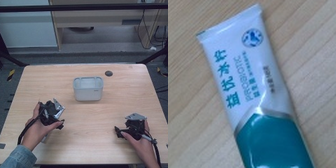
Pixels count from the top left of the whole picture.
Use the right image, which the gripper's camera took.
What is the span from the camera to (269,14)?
180mm

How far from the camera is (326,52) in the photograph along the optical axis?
0.165 m

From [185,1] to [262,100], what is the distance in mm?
100

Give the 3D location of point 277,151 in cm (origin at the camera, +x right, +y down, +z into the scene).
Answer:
(1.3, 3.5, 14.5)

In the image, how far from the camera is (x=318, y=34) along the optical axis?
0.552 ft

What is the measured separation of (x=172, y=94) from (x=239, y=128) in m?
0.064

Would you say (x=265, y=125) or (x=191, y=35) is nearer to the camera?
(x=265, y=125)

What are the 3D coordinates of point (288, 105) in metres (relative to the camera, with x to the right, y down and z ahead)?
(0.021, 0.012, 0.157)

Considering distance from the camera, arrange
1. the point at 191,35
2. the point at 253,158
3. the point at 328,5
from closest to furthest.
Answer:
the point at 253,158, the point at 328,5, the point at 191,35

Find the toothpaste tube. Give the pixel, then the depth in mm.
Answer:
[268,124], 149 mm

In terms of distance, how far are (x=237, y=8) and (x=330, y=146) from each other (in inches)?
4.19

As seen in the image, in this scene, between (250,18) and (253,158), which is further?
(250,18)

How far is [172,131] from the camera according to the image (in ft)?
0.616

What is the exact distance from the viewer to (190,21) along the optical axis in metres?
0.198

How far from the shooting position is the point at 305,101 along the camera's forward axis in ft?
0.538

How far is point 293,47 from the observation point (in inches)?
6.75

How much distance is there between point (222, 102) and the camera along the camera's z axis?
16.3cm

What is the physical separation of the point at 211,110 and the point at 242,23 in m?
0.059
